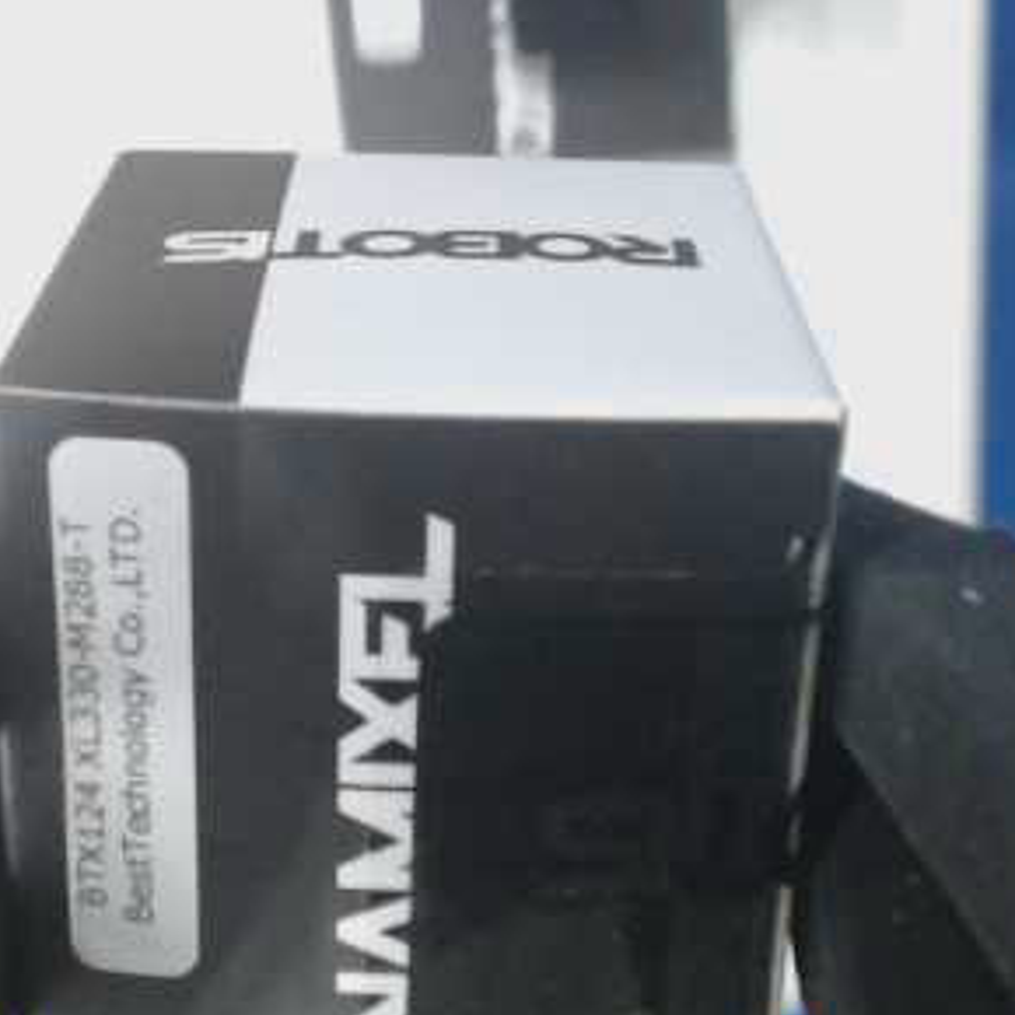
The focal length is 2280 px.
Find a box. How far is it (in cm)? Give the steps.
Pixel: (414, 474)
Edges: (1, 663), (810, 663)
Apparent span = 810 − 1 = 809 px
True span ≈ 4.7 cm
Depth = focal length × true span ÷ apparent span = 2280 × 4.7 ÷ 809 = 13.2 cm
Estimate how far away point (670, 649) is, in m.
0.132
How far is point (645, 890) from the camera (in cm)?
13.9
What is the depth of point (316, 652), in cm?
13.3
